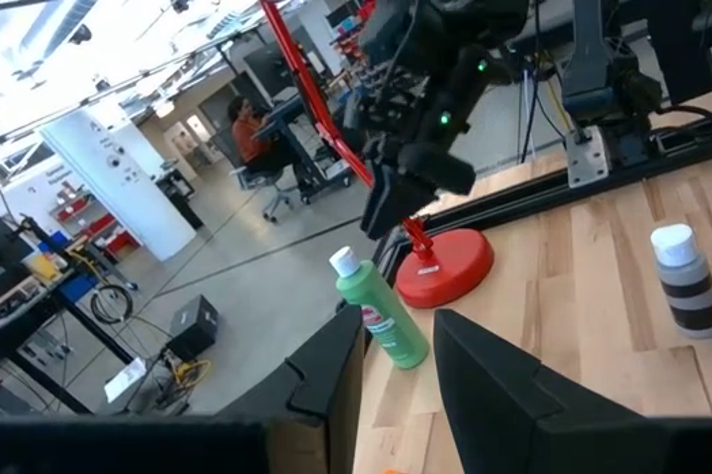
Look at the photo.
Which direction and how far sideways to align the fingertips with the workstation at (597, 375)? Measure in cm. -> From here, 19.8 centimetres to the right.
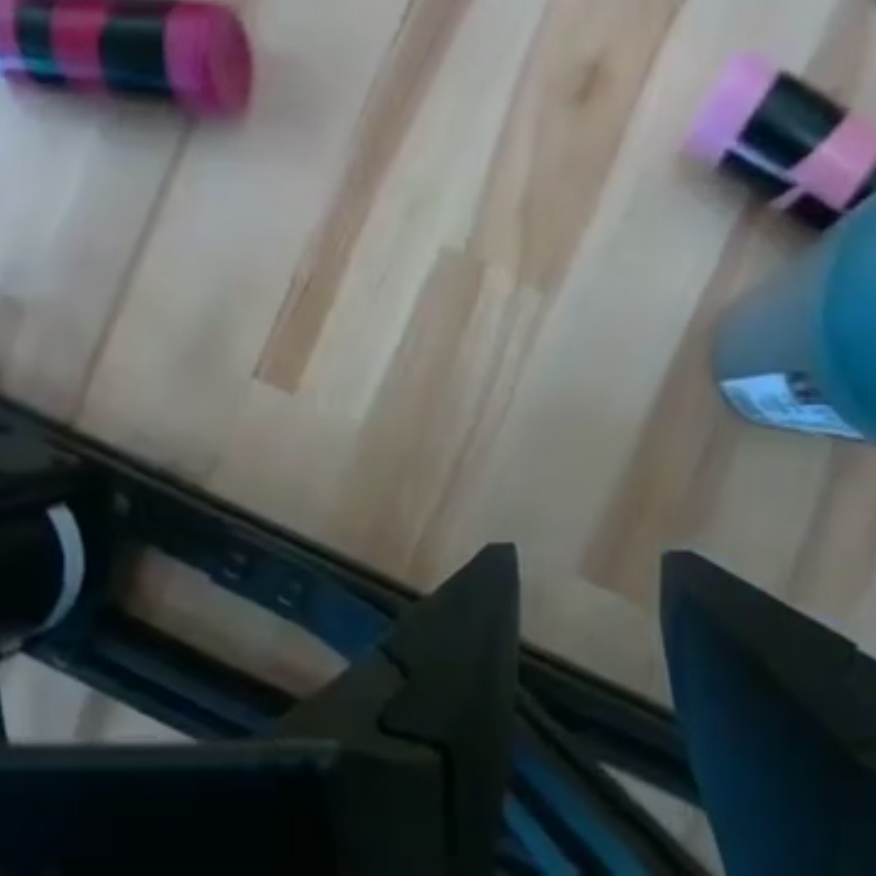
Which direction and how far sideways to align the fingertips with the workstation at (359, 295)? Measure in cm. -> From here, 6.5 centimetres to the left.
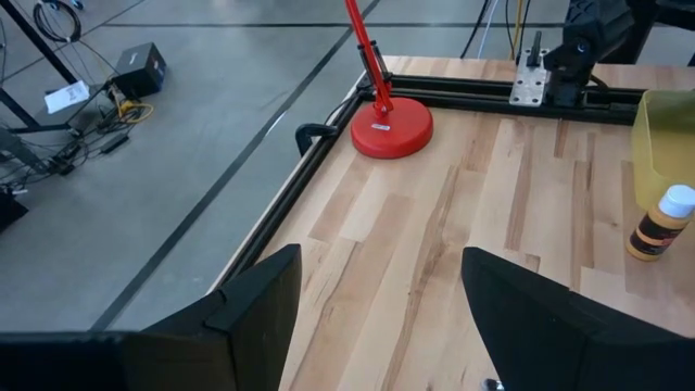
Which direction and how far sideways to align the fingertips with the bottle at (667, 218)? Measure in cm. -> From here, 31.3 centimetres to the right.
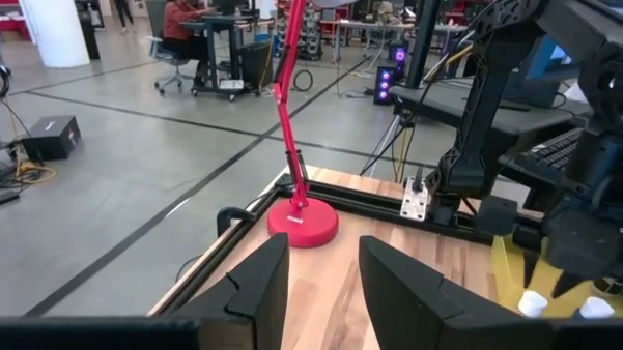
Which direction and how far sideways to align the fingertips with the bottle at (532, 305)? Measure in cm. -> From here, 29.0 centimetres to the right.
